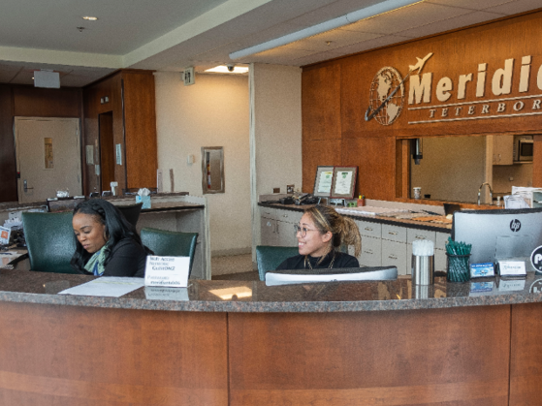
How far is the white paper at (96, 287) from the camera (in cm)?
238.3
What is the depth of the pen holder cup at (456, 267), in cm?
248.0
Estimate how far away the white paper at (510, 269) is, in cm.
253.1
